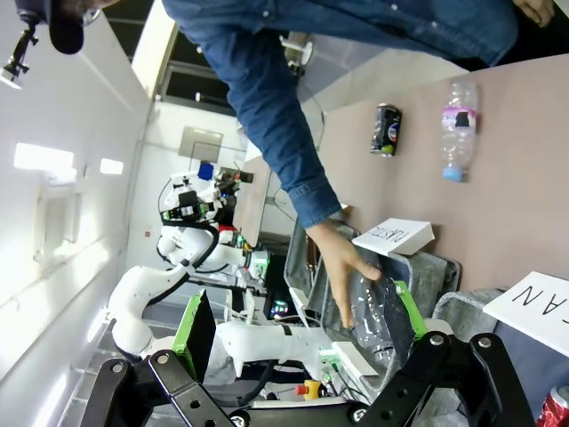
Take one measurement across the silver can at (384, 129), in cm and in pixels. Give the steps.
Real size: about 5.3 cm
Edge pixels: (375, 128), (399, 132)
Size in the image = sqrt((399 - 375)^2 + (132 - 128)^2) = 24 px
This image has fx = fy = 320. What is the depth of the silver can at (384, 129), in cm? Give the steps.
Distance = focal length * real size / size in the image = 320 * 5.3 / 24 = 70.7 cm
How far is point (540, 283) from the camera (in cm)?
27.7
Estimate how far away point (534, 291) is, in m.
0.269
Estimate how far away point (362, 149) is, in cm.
82.3
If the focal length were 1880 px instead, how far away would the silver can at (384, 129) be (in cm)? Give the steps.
Distance = focal length * real size / size in the image = 1880 * 5.3 / 24 = 415.2 cm
